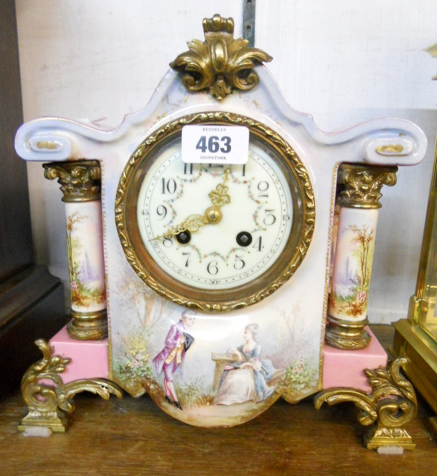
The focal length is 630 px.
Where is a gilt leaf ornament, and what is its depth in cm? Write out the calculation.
Position in the image: (219, 60)
Opposite edges: (170, 65), (269, 55)
Span in the image = √((269 - 170)² + (65 - 55)²) = 100 px
Physical span ≈ 5.6 cm
Depth = focal length × physical span / span in the image = 630 × 5.6 / 100 = 35.3 cm
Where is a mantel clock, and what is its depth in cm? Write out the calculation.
Position in the image: (219, 234)
Opposite edges: (210, 425), (228, 21)
Span in the image = √((228 - 210)² + (425 - 21)²) = 404 px
Physical span ≈ 24.3 cm
Depth = focal length × physical span / span in the image = 630 × 24.3 / 404 = 37.9 cm
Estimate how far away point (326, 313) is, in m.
0.391
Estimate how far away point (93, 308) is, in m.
0.400
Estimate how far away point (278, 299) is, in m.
0.388
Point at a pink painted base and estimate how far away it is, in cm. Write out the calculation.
Position in the image: (333, 362)
Opposite edges: (55, 354), (385, 364)
Span in the image = √((385 - 55)² + (364 - 354)²) = 330 px
Physical span ≈ 20.4 cm
Depth = focal length × physical span / span in the image = 630 × 20.4 / 330 = 38.9 cm
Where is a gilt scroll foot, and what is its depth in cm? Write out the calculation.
Position in the image: (56, 393)
Opposite edges: (24, 399), (114, 383)
Span in the image = √((114 - 24)² + (399 - 383)²) = 91 px
Physical span ≈ 5.7 cm
Depth = focal length × physical span / span in the image = 630 × 5.7 / 91 = 39.5 cm
